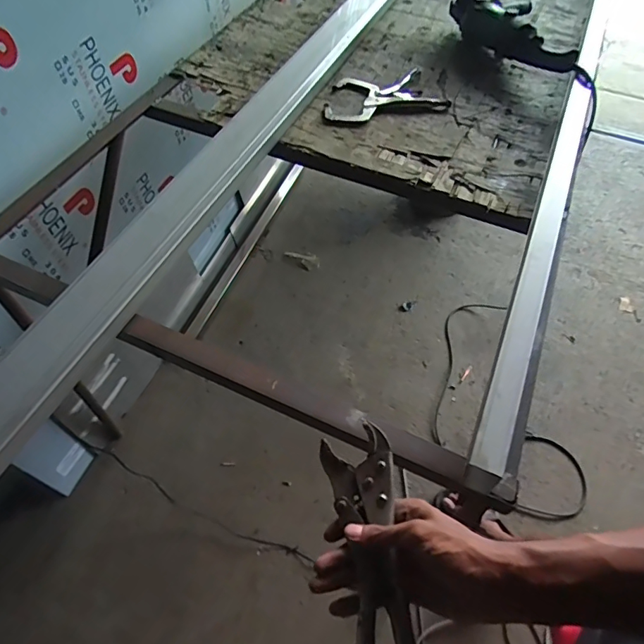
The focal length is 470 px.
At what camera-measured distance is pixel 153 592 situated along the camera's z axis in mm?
1219

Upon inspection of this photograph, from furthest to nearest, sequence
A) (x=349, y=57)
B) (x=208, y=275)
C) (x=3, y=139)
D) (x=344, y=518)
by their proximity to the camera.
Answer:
(x=208, y=275), (x=349, y=57), (x=3, y=139), (x=344, y=518)

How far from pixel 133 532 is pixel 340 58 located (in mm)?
1337

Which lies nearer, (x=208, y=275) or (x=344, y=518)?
(x=344, y=518)

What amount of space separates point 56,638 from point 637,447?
5.638 ft

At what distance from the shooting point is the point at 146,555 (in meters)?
1.260

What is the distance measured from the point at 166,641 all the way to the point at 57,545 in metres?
0.389

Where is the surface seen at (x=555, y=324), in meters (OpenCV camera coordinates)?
(0.843, 0.009, 1.705)

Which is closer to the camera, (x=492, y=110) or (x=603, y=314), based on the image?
(x=492, y=110)

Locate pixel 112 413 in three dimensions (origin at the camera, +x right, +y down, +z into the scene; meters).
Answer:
(-0.635, 0.276, 1.431)

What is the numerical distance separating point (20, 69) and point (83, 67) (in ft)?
0.553

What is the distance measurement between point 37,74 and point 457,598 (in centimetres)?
113.8

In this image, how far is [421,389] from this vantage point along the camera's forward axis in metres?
1.561

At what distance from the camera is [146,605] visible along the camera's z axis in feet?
3.964

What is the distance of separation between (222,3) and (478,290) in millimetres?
1297

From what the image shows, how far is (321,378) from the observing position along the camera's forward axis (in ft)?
5.121

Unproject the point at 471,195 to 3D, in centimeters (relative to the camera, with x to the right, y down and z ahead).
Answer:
(28.3, -23.9, 89.2)

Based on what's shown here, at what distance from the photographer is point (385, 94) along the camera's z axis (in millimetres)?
1057

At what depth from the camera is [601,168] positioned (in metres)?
2.189

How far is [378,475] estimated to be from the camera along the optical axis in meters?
0.439

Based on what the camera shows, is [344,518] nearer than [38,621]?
Yes

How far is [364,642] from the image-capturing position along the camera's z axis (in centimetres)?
38.8

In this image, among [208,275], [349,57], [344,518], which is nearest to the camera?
[344,518]
